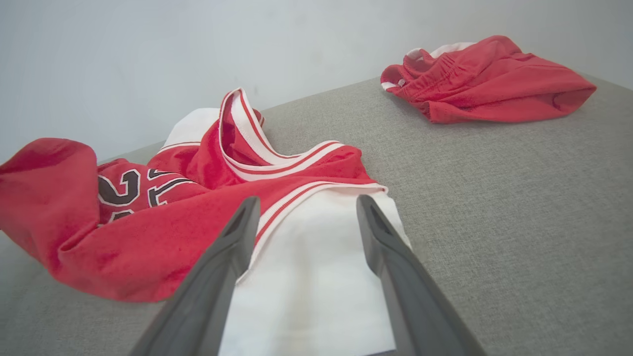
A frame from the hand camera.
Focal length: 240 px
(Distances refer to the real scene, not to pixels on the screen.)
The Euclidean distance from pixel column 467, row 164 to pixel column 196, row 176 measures 0.251 meters.
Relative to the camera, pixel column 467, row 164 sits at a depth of 0.190 meters.
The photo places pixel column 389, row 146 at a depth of 0.229 meters.
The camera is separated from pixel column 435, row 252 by 0.148 meters.
